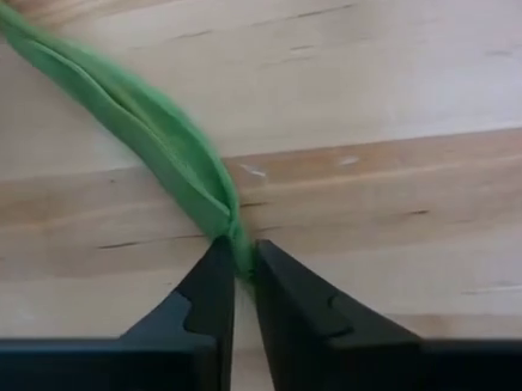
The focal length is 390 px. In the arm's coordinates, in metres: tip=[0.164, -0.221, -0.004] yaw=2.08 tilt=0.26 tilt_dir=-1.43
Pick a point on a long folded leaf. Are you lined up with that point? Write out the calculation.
Long folded leaf: pixel (170, 139)
Where the gripper would land: (256, 229)
Offset right in the image ≈ -0.028 m
Offset up in the image ≈ 0.030 m
Image right, in the arm's axes = (cos(yaw), sin(yaw)) = (cos(2.08), sin(2.08)) = (-0.487, 0.873)
Image up, in the arm's axes = (-sin(yaw), cos(yaw)) = (-0.873, -0.487)
Move = offset right × image right + offset up × image up = -0.028 × (-0.487, 0.873) + 0.030 × (-0.873, -0.487) = (-0.013, -0.039) m
New position = tip + move = (0.164, -0.221) + (-0.013, -0.039) = (0.151, -0.260) m
Distance to move = √((-0.013)² + (-0.039)²) = 0.041 m
Lined up (within 0.02 m)? 0.041 ≥ 0.02, so no
